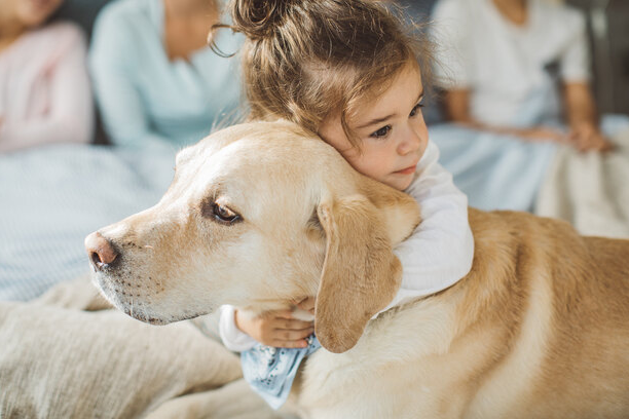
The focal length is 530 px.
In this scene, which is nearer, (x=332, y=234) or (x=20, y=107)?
(x=332, y=234)

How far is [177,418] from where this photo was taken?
137 cm

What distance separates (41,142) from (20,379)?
2.05m

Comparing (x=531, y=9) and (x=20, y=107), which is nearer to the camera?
(x=20, y=107)

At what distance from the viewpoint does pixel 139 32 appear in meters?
3.27

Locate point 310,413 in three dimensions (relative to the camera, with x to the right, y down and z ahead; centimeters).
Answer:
(-1, 49, 128)

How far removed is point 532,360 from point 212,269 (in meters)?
0.75

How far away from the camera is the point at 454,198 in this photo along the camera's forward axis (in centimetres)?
129

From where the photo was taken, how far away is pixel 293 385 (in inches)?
51.9

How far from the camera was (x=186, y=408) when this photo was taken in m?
1.41

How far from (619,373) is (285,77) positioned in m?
1.05

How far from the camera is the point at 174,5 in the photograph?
3368 mm

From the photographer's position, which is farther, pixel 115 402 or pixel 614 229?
pixel 614 229

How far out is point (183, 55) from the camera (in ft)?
10.9

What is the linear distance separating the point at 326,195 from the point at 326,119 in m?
0.29

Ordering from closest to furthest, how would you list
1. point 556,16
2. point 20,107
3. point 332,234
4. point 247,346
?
1. point 332,234
2. point 247,346
3. point 20,107
4. point 556,16

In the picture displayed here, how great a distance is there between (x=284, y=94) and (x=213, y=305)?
0.58m

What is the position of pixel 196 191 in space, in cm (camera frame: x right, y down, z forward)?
(-25, -4, 114)

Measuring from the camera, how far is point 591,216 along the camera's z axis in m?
2.18

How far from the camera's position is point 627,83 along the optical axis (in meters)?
4.33

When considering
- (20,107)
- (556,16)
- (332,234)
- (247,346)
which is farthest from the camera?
(556,16)

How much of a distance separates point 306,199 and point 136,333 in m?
0.74

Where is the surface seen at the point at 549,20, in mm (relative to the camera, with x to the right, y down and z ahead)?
(1670, -1349, 3791)
